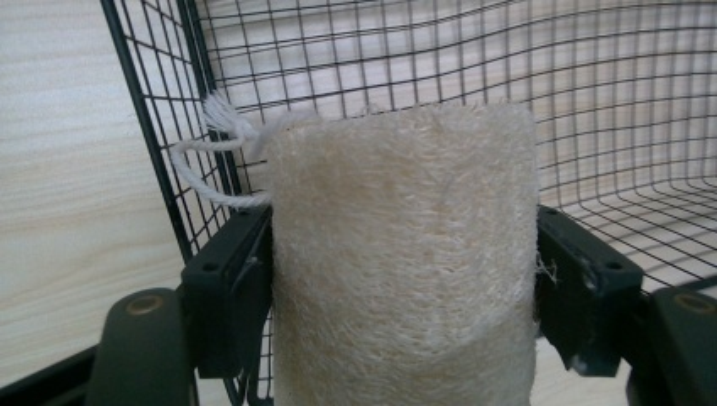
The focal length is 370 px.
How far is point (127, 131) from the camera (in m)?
0.163
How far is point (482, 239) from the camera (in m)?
0.068
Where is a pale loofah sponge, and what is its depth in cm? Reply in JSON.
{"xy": [405, 188], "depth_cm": 6.4}
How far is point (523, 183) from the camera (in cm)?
7.3
